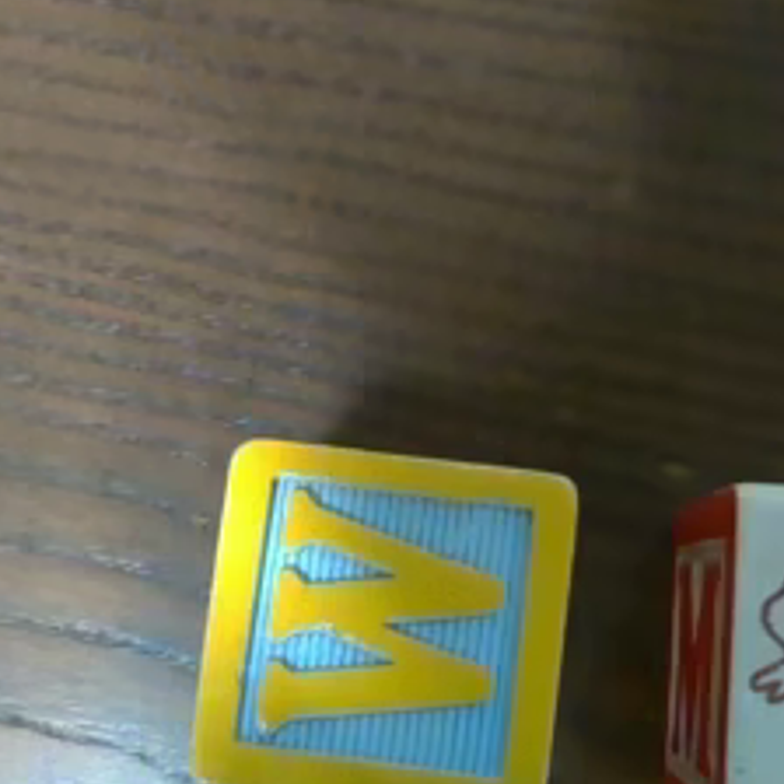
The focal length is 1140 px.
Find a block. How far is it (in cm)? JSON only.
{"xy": [383, 652], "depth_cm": 9.5}
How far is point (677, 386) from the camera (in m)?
0.124
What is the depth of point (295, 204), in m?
0.130
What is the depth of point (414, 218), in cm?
12.8
